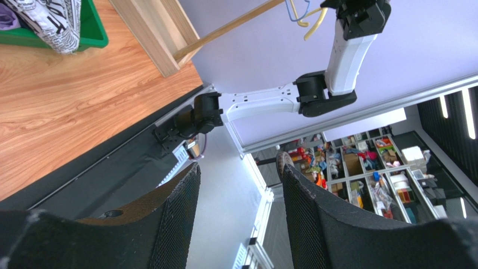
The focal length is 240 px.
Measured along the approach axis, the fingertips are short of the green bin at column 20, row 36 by 0.24m.
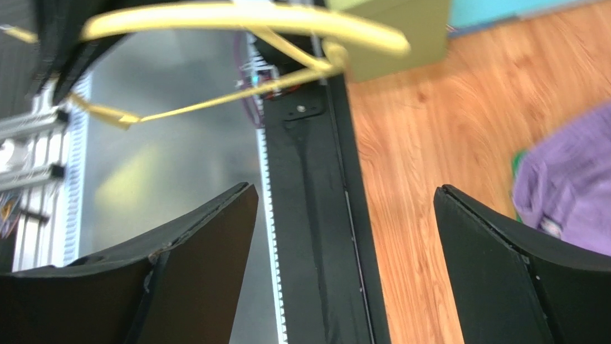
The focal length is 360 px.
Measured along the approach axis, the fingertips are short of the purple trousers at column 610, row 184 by 0.14m.
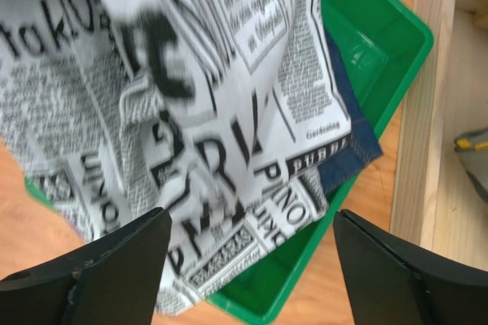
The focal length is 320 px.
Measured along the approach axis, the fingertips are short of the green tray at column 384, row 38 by 0.30m.
